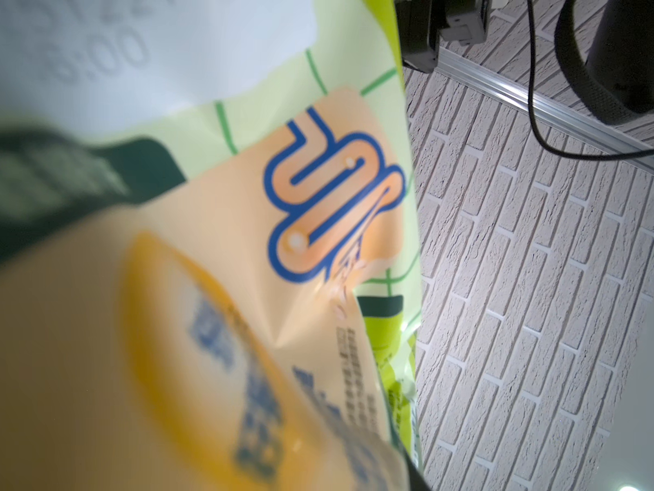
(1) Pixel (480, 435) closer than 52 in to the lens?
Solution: Yes.
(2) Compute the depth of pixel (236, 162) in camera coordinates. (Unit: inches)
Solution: 2.3 in.
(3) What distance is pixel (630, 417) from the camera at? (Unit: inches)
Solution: 24.3 in.
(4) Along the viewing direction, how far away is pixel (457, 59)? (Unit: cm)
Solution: 64.6 cm.
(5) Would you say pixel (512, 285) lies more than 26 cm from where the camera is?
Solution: Yes.
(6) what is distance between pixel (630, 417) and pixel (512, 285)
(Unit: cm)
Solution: 34.8 cm.
